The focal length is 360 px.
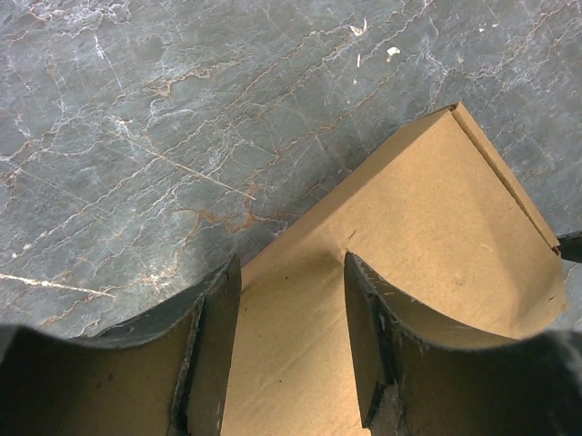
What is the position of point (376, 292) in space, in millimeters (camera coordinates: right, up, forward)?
(23, -21, 101)

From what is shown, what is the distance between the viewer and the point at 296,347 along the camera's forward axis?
0.493 feet

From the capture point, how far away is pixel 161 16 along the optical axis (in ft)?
0.62

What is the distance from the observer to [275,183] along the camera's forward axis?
0.20 metres

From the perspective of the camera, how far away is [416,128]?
17.7 cm

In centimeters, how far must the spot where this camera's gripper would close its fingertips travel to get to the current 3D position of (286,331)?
2.8

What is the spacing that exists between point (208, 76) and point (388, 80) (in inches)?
4.16

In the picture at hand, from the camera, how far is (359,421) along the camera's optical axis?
0.16 metres

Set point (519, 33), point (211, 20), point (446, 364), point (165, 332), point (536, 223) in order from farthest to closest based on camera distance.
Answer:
point (519, 33) → point (211, 20) → point (536, 223) → point (165, 332) → point (446, 364)

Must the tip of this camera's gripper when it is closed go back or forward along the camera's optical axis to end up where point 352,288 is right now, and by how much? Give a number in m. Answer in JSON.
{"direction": "back", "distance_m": 0.022}

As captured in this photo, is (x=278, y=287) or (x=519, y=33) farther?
(x=519, y=33)

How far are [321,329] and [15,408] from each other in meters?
0.13

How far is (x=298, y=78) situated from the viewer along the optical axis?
0.20 meters

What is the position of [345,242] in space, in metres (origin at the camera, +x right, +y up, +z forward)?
(0.021, -0.010, 0.155)

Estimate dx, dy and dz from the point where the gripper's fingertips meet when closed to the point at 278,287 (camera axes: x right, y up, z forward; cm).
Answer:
(-0.5, -0.9, -0.1)

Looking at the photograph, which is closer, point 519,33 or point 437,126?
point 437,126

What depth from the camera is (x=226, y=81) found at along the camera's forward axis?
7.69 inches

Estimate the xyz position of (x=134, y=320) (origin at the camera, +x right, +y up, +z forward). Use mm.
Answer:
(-38, -24, 84)

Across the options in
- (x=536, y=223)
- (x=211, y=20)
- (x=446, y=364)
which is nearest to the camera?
(x=446, y=364)

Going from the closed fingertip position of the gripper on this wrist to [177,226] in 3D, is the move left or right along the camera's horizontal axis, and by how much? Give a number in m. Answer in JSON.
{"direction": "left", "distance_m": 0.061}

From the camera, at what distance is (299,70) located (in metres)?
0.20

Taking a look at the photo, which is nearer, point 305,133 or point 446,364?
point 446,364

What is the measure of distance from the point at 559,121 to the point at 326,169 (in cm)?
16.8

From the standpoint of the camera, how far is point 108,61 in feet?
0.60

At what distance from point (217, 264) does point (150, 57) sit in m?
0.12

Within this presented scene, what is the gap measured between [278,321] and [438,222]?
0.09 metres
